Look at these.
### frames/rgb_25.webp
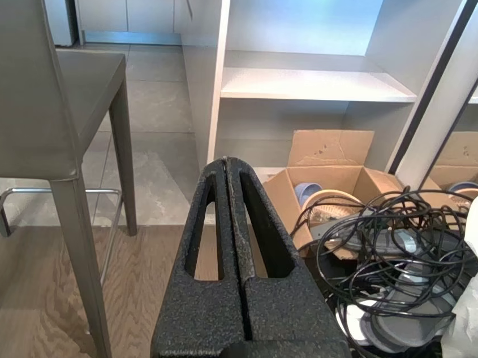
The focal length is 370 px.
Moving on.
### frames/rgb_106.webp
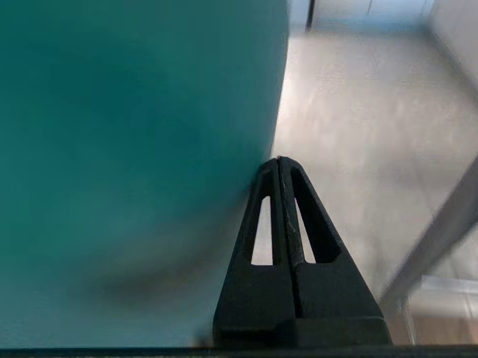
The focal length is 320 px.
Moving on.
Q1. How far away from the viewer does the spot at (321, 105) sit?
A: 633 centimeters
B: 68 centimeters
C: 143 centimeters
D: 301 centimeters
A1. C

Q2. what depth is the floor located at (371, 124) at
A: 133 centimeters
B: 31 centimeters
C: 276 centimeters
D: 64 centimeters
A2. A

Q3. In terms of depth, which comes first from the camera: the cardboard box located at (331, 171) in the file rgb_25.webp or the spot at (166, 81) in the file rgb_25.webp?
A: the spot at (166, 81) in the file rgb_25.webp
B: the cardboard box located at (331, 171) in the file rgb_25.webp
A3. B

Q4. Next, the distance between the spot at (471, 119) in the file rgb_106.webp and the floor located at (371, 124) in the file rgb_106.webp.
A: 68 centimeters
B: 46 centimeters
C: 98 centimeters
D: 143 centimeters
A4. B

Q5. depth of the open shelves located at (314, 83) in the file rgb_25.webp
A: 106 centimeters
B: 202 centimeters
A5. A

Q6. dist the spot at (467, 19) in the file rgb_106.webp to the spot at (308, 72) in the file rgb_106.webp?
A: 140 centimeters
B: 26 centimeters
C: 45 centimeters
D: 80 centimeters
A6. D

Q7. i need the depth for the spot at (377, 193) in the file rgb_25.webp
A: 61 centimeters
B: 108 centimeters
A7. B

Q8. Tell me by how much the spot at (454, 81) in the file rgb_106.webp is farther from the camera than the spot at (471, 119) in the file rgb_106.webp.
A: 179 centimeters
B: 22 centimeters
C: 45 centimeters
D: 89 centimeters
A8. B

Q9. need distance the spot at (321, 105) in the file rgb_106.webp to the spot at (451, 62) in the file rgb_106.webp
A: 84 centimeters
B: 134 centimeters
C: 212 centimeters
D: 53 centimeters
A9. A

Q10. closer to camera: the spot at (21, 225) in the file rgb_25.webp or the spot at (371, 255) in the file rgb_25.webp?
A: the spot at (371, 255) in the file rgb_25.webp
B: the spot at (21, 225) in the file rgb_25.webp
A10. A

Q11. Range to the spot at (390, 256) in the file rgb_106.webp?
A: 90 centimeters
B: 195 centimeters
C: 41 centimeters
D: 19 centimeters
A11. A

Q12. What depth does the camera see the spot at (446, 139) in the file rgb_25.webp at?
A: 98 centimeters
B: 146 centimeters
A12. A

